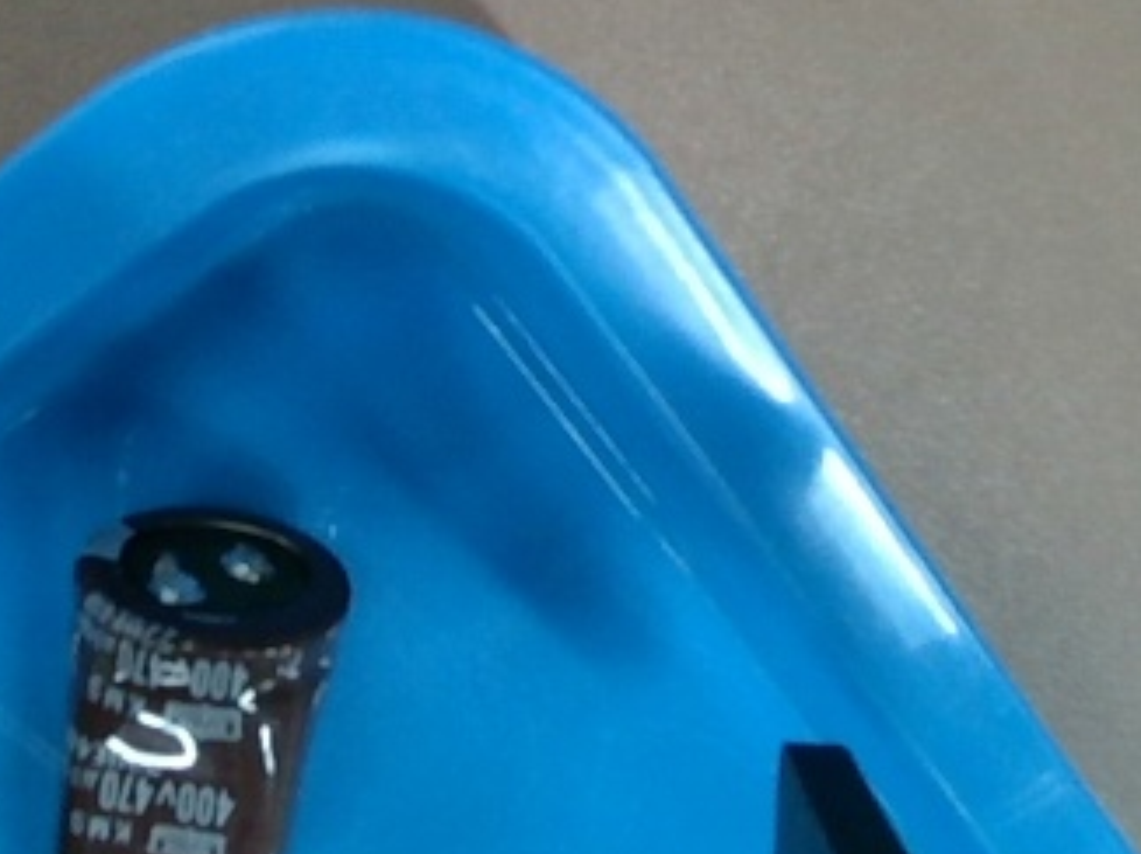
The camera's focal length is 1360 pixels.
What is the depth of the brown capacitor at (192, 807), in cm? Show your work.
Actual size ≈ 2.4 cm
Edge pixels: (65, 794), (291, 818)
Size in the image = √((291 - 65)² + (818 - 794)²) = 227 px
Distance from the camera = focal length · actual size / size in the image = 1360 · 2.4 / 227 = 14.4 cm
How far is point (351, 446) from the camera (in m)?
0.160
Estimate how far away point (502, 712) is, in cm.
17.3
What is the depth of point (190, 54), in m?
0.113
